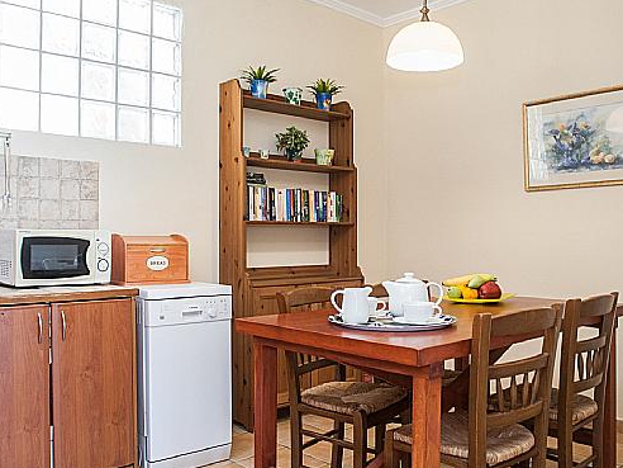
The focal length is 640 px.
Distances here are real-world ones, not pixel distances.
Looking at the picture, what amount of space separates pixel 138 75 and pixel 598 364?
2882 millimetres

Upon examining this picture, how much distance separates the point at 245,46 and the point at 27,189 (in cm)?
172

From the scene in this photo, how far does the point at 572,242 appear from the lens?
4.00 meters

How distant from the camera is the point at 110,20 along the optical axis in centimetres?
365

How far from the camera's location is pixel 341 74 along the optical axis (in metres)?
4.85

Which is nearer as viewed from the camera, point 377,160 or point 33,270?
point 33,270

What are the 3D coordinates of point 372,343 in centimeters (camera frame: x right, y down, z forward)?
(18, 33, 192)

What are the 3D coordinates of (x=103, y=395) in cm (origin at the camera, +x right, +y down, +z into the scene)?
(-95, 73, 290)

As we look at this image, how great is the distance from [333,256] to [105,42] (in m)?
2.14

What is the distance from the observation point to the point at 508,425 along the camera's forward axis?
6.68 feet

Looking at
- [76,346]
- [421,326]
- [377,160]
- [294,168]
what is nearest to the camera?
[421,326]

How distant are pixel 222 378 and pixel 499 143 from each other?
2.47m

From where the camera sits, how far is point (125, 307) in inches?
118

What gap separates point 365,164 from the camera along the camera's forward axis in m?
5.01

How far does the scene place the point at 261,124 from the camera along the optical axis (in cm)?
432

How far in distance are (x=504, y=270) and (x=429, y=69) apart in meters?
1.78

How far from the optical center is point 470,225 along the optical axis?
14.9 feet

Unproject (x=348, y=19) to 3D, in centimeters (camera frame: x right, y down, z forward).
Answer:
(29, -164, 491)

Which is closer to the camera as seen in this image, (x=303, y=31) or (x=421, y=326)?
(x=421, y=326)

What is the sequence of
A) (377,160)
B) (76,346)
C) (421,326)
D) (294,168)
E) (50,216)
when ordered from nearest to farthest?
(421,326) → (76,346) → (50,216) → (294,168) → (377,160)

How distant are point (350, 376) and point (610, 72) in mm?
2572

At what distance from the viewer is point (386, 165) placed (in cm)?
514

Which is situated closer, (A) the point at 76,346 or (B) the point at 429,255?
(A) the point at 76,346
